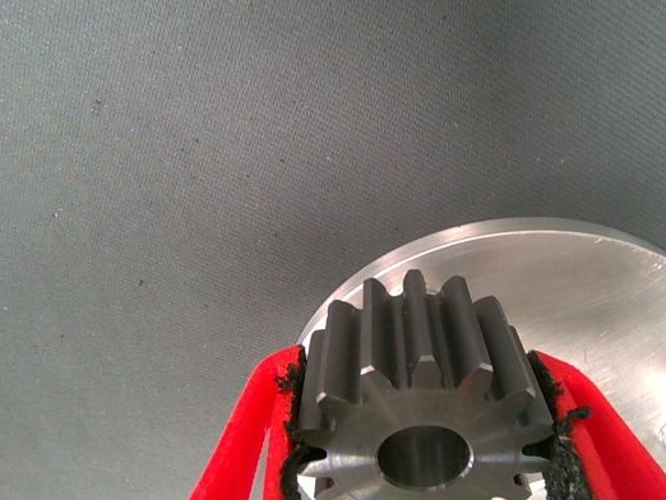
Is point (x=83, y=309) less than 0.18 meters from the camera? yes
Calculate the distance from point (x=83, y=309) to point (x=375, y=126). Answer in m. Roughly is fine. 0.10
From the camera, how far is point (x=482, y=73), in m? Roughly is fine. 0.10
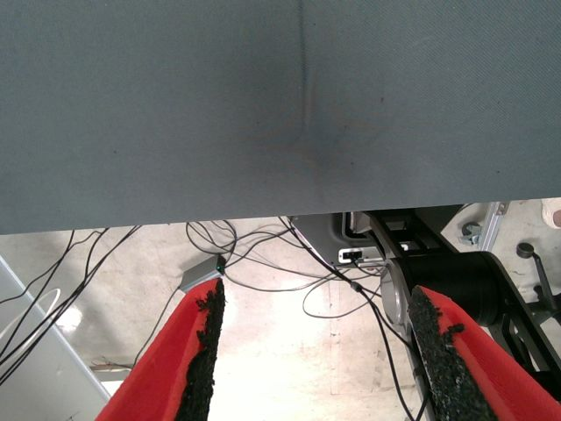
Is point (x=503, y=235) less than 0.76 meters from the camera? no
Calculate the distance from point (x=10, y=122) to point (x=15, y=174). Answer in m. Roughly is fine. 0.04
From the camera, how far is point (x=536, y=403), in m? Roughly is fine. 0.06
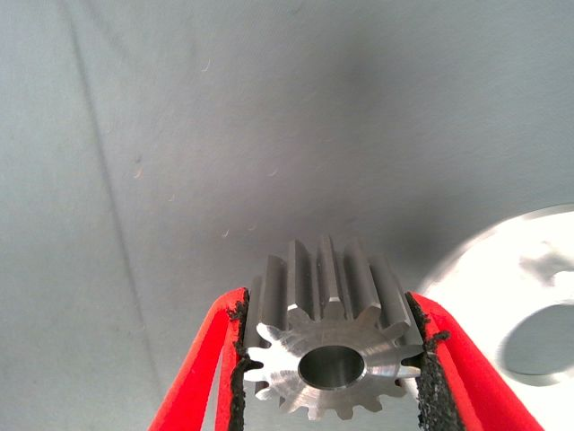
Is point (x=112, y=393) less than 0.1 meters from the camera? no
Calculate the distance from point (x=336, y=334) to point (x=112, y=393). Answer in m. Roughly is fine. 0.17
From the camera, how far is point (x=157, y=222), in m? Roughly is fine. 0.15
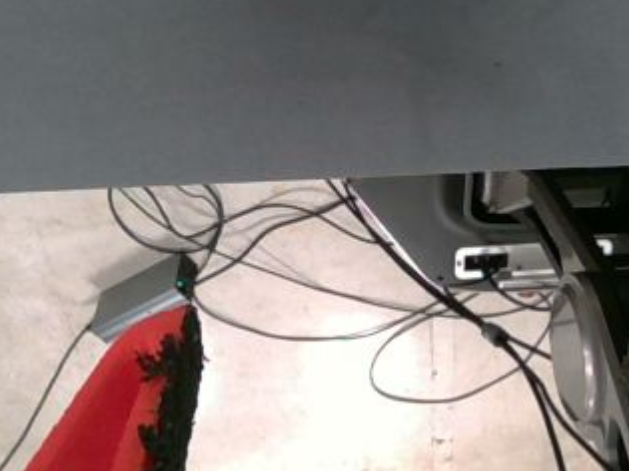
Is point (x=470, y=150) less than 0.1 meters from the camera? no
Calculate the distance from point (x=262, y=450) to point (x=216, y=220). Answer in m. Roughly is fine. 0.73
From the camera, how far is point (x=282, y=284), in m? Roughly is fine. 1.55
